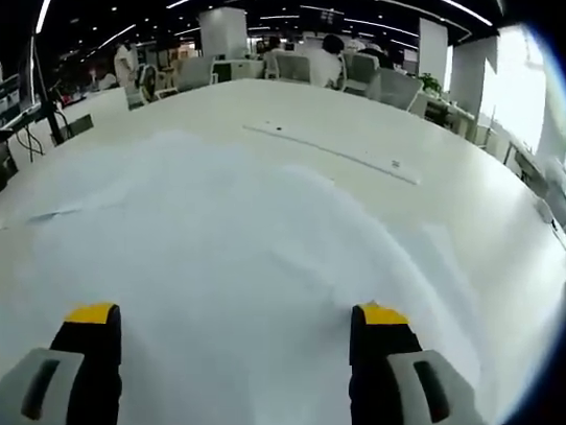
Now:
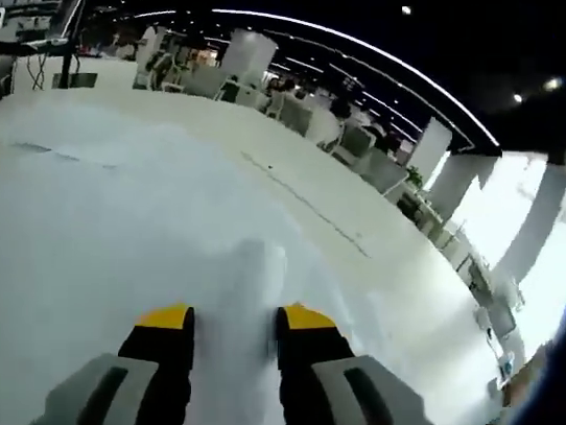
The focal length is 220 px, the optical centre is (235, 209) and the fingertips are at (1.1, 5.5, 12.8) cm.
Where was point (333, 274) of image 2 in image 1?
[378, 220]
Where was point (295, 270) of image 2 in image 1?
[338, 235]
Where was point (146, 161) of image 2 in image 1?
[152, 179]
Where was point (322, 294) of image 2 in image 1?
[374, 252]
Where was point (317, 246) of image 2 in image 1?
[354, 196]
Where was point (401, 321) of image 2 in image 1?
[464, 242]
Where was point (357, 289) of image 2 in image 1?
[411, 226]
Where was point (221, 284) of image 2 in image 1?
[263, 278]
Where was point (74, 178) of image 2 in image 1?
[92, 225]
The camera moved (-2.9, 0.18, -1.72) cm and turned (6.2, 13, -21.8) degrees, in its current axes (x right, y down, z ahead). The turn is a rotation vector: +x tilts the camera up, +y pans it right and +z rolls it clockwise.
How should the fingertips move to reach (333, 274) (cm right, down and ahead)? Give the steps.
Same point in image 1: (378, 220)
Lens distortion: too large to triangulate
Depth ≈ 21.7 cm
Right of the camera ≈ 10.8 cm
Down from the camera ≈ 7.0 cm
From the fingertips = (right, down, depth) − fingertips = (10.8, 7.0, 21.7) − (1.1, 5.5, 12.8) = (9.7, 1.5, 8.9) cm
If I closed now, would that point be between the fingertips? no
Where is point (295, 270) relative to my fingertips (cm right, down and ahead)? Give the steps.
Same point in image 1: (338, 235)
Lens distortion: too large to triangulate
Depth ≈ 19.9 cm
Right of the camera ≈ 5.7 cm
Down from the camera ≈ 5.8 cm
From the fingertips = (right, down, depth) − fingertips = (5.7, 5.8, 19.9) − (1.1, 5.5, 12.8) = (4.6, 0.3, 7.1) cm
If I closed now, would that point be between the fingertips? no
